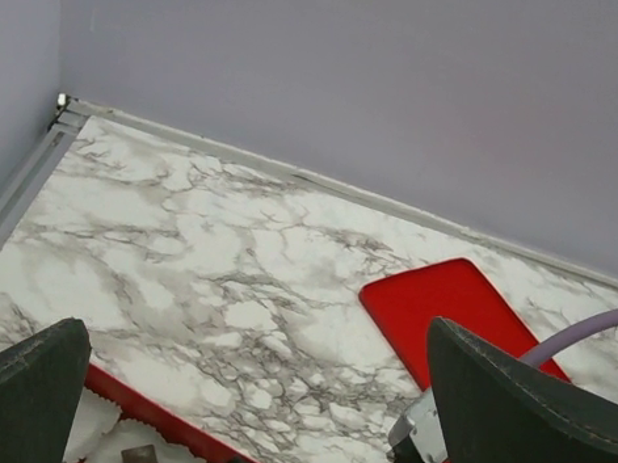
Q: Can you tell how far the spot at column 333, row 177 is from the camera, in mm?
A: Approximately 840 mm.
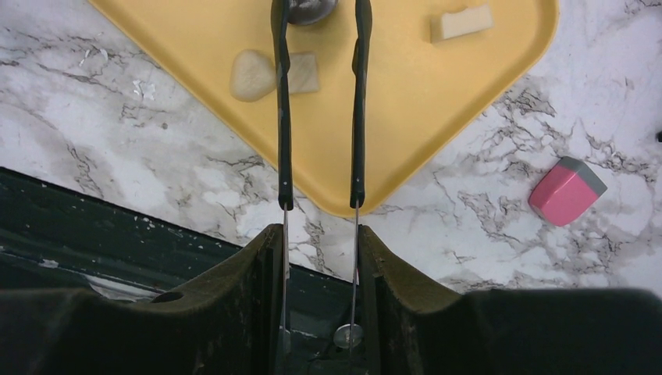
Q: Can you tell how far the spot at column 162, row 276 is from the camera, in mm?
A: Approximately 274 mm.
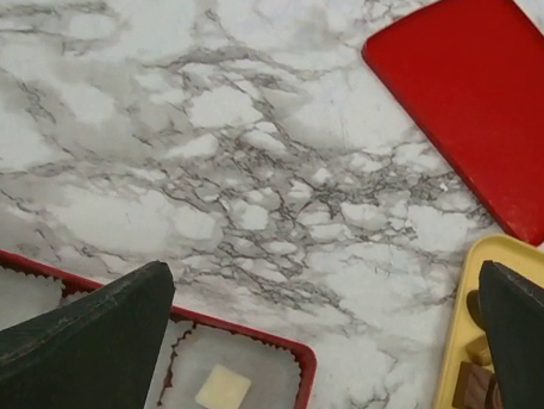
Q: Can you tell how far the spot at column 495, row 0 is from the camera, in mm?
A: Approximately 535 mm.
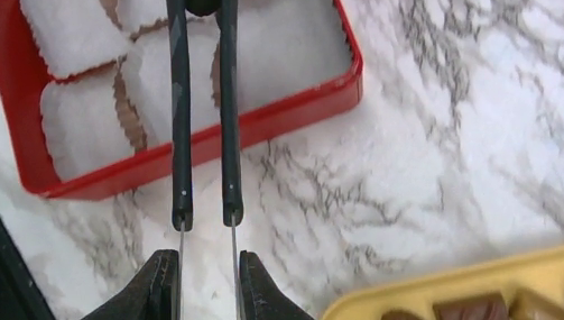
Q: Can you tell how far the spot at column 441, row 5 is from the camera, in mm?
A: Approximately 299 mm.
